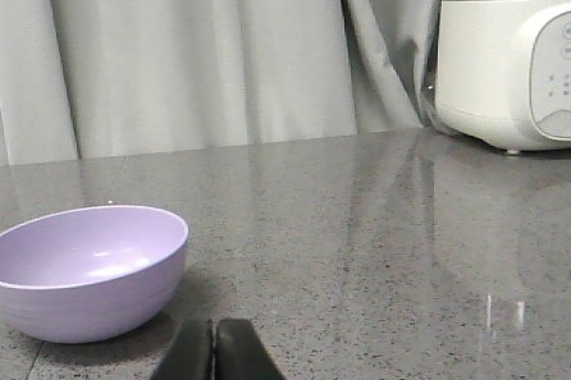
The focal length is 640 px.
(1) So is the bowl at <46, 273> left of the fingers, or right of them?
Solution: left
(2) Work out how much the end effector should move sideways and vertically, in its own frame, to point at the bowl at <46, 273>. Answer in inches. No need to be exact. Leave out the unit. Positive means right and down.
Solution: -4, 5
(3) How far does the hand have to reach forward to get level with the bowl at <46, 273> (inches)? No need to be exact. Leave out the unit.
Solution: 12
